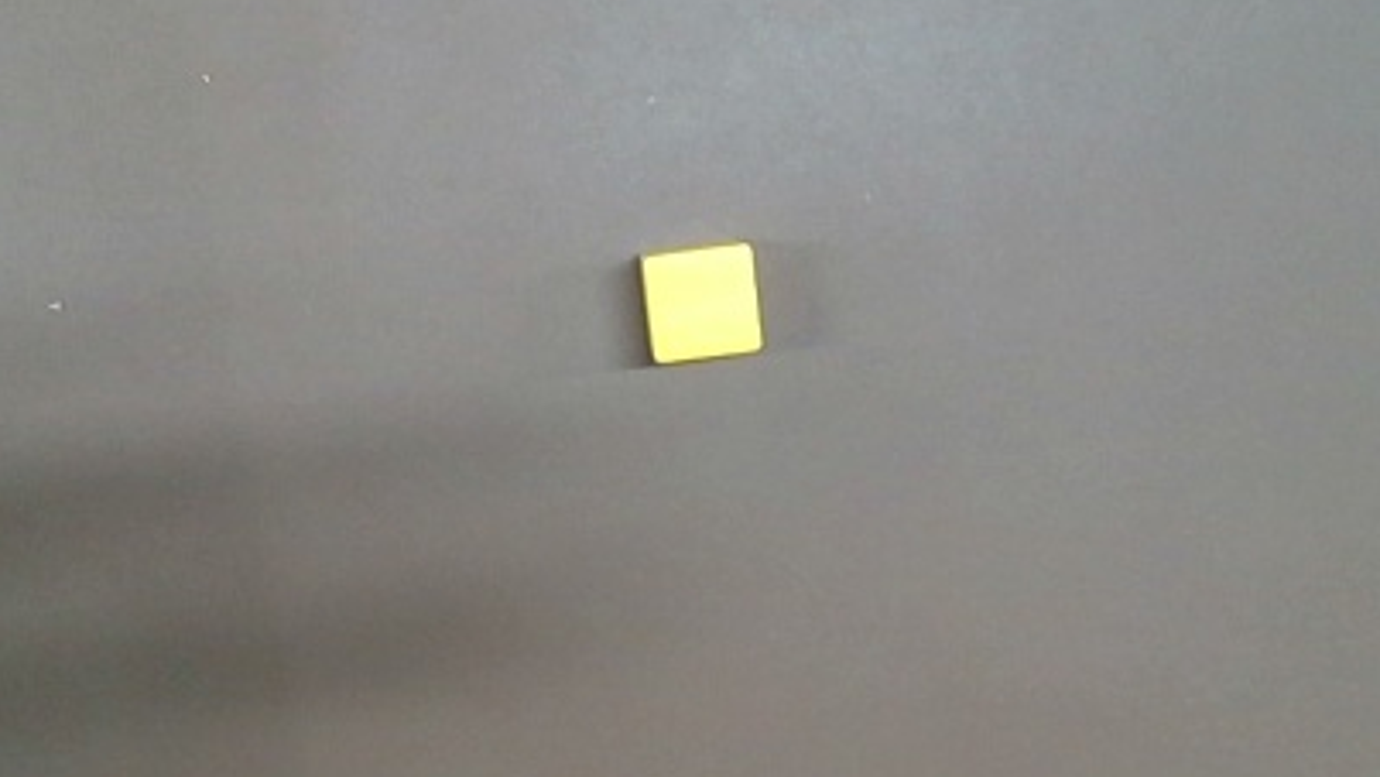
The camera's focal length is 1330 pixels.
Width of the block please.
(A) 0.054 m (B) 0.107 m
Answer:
(A) 0.054 m
